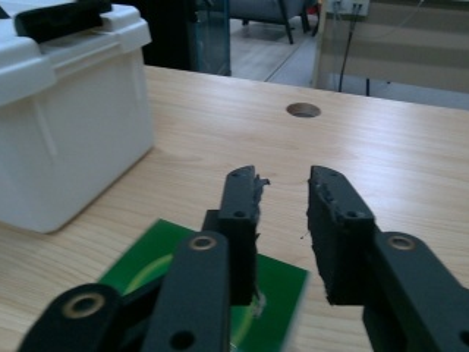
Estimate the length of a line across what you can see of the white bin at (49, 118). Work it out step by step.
Physical size ≈ 14.1 cm
Edge pixels: (50, 41), (50, 231)
Size in the image = 231 − 41 = 190 px
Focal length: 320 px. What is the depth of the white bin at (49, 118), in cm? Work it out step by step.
Distance = focal length × physical size / size in the image = 320 × 14.1 / 190 = 23.7 cm
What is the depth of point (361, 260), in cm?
7.6
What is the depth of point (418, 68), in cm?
140.5
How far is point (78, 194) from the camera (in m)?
0.264
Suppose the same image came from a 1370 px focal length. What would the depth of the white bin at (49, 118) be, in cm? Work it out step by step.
Distance = focal length × physical size / size in the image = 1370 × 14.1 / 190 = 101.7 cm
